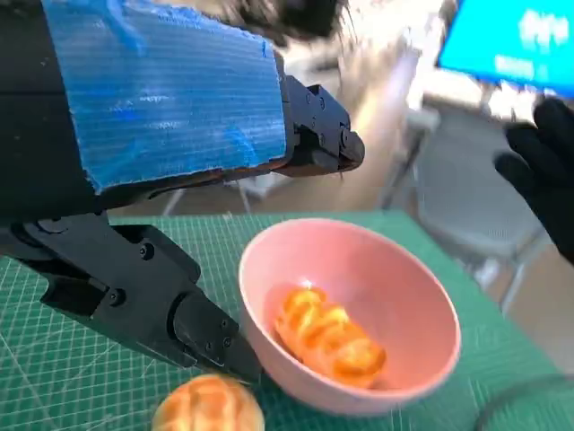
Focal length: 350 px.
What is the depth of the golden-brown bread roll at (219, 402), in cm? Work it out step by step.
Real size: about 6.9 cm
Endpoints: (162, 402), (256, 402)
Size in the image = 256 - 162 = 94 px
Depth = focal length * real size / size in the image = 350 * 6.9 / 94 = 25.7 cm
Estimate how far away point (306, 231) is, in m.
0.379
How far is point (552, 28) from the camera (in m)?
1.026
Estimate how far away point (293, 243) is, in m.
0.376
